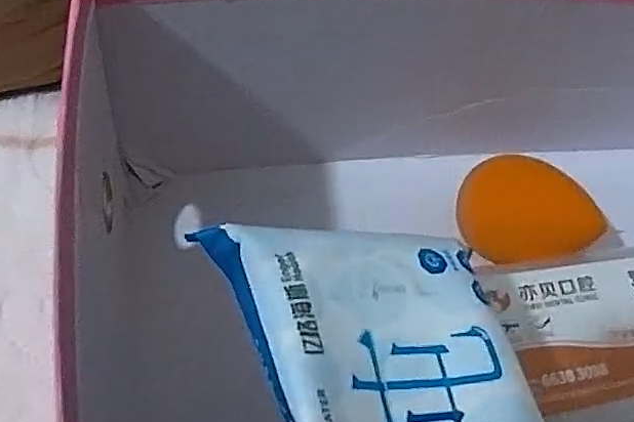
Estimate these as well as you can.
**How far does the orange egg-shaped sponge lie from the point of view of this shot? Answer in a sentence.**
I'd say 254 millimeters.

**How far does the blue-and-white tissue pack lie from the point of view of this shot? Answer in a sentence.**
I'd say 158 millimeters.

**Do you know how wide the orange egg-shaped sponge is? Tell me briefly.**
The orange egg-shaped sponge: about 48 millimeters.

